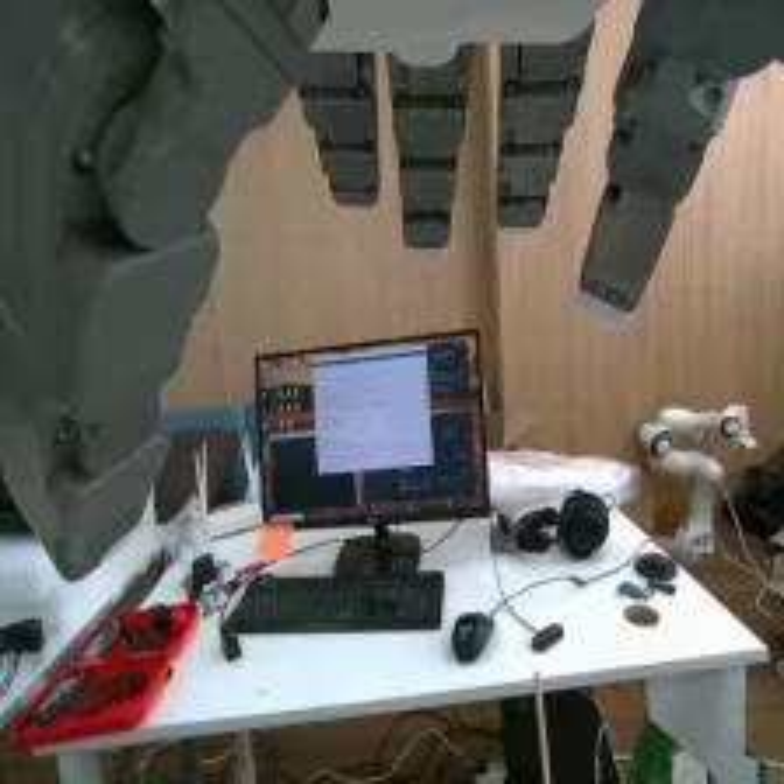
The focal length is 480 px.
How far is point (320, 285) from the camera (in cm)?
280.1
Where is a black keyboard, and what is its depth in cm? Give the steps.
Position in the image: (411, 603)
Edge pixels: (239, 608), (441, 600)
Apparent span = √((441 − 239)² + (608 − 600)²) = 202 px
Actual span ≈ 42.0 cm
Distance from the camera = focal length × actual span ÷ apparent span = 480 × 42.0 ÷ 202 = 99.8 cm
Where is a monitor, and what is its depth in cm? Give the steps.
Position in the image: (386, 435)
Edge pixels: (260, 461), (483, 448)
Apparent span = √((483 − 260)² + (461 − 448)²) = 223 px
Actual span ≈ 52.3 cm
Distance from the camera = focal length × actual span ÷ apparent span = 480 × 52.3 ÷ 223 = 112.6 cm
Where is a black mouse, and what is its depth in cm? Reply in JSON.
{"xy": [470, 631], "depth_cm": 81.6}
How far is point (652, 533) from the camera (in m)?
2.721
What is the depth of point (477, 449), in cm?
106.8
